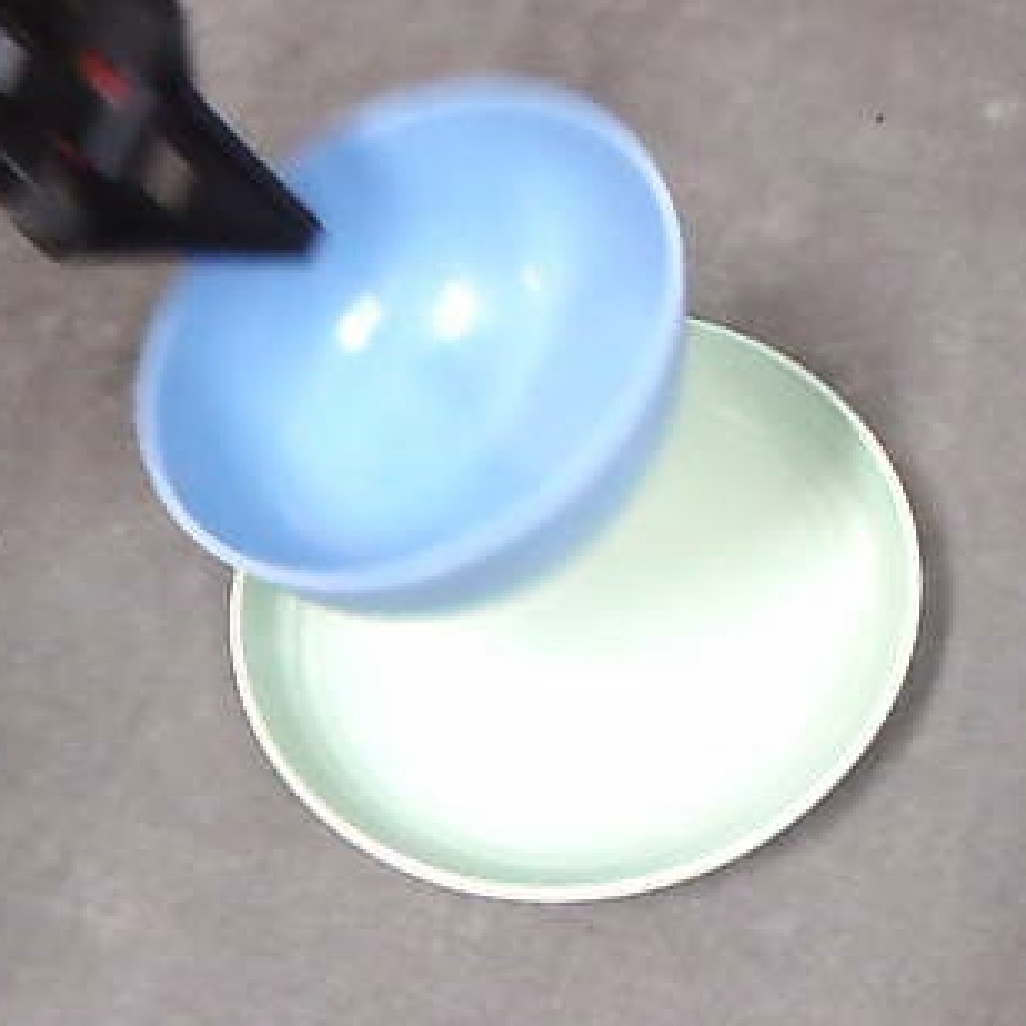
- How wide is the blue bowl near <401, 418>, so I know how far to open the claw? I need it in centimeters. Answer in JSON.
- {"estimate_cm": 14.3}
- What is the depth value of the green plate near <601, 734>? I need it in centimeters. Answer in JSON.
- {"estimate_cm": 43.4}
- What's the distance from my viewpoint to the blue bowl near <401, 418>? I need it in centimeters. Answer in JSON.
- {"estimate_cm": 41.6}
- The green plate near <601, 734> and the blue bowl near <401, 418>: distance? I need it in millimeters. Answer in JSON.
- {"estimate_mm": 106}
